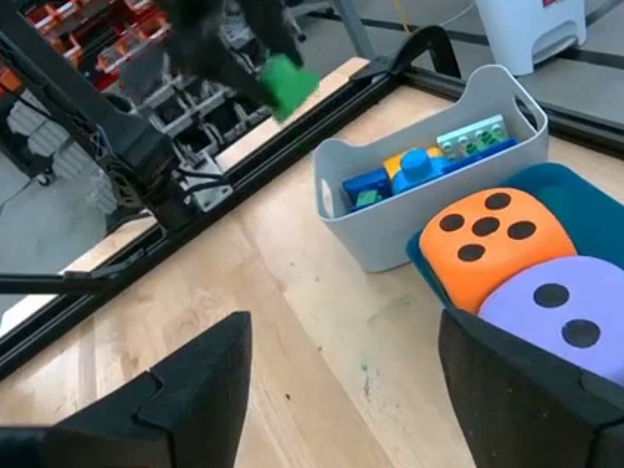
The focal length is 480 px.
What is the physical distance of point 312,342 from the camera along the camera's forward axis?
42.2cm

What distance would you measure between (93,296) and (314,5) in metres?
3.79

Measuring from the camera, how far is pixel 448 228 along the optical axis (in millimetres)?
325

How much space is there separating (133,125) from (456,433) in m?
0.49

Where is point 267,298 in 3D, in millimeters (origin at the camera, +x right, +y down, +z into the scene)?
(-47, 67, 494)

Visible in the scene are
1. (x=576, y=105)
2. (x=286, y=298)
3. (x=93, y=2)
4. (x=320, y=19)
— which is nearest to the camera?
(x=286, y=298)

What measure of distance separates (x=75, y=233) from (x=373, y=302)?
3090mm

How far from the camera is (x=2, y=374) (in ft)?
2.06

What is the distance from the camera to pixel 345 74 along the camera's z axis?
77.9 centimetres

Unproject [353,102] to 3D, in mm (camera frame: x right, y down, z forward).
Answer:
(58, -185, 673)

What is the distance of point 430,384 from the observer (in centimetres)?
34.2

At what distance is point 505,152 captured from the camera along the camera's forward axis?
359mm

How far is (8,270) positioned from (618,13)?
3.77 m

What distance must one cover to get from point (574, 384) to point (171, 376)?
0.06 meters

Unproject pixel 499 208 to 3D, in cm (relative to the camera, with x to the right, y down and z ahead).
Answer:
(12.4, -1.7, 31.7)

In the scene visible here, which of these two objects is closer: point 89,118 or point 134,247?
point 89,118

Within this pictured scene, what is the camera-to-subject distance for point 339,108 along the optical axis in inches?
27.05

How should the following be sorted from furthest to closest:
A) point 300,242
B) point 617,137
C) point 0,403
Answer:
point 0,403 > point 300,242 > point 617,137

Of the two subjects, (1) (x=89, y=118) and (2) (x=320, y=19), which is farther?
(2) (x=320, y=19)

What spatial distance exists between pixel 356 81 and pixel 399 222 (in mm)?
377

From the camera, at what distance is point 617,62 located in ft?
6.05

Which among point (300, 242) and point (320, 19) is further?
point (320, 19)

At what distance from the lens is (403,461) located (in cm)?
31.2
